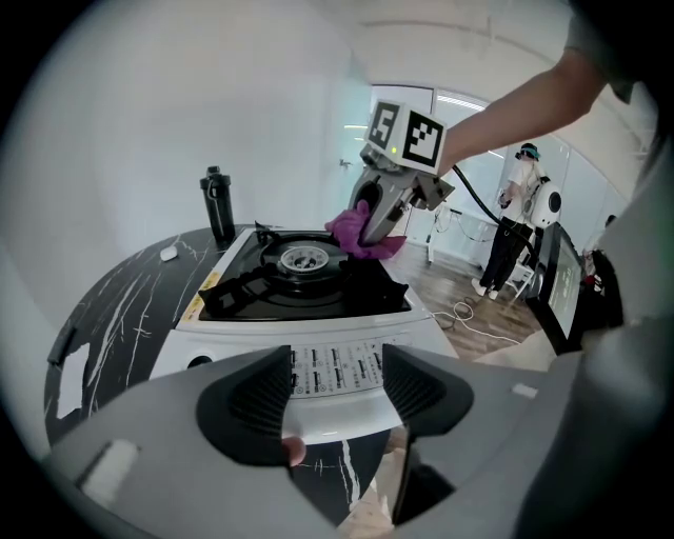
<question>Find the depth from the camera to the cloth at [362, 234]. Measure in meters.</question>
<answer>roughly 0.225 m</answer>
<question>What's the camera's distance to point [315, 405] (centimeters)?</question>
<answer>roughly 7.9 cm</answer>
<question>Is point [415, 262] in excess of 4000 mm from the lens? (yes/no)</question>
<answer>no</answer>
